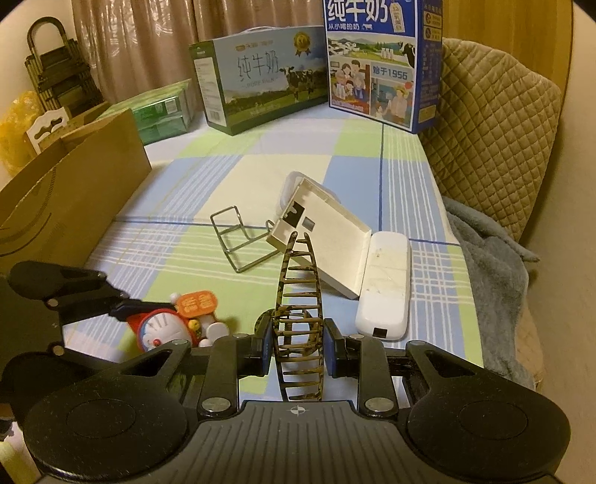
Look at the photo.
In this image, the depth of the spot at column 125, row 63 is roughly 120.7 cm.
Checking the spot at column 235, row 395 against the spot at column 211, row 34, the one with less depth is the spot at column 235, row 395.
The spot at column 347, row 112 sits 54.1 cm from the camera.
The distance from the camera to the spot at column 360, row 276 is 24.1 cm.
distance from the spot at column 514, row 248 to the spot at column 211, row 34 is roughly 158.4 cm
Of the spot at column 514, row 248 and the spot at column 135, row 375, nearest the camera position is the spot at column 135, row 375.
